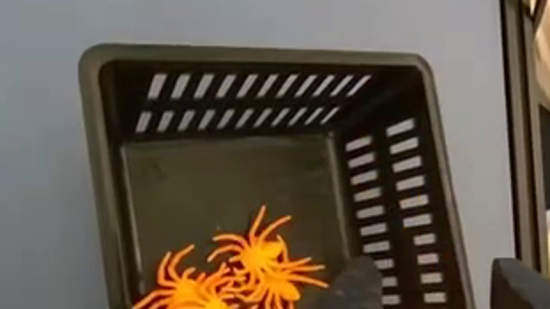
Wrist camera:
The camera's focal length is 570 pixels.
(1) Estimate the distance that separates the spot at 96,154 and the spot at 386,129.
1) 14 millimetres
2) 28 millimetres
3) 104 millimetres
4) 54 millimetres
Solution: 3)
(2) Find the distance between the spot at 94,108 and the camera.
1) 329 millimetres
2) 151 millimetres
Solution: 2)
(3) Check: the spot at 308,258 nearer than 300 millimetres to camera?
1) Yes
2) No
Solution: 1)
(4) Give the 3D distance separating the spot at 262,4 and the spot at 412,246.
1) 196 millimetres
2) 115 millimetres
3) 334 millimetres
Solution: 2)
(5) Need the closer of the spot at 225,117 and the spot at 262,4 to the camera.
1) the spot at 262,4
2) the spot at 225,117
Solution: 2)
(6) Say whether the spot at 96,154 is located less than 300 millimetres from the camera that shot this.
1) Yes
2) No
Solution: 1)
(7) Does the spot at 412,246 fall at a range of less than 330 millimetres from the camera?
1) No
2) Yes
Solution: 2)
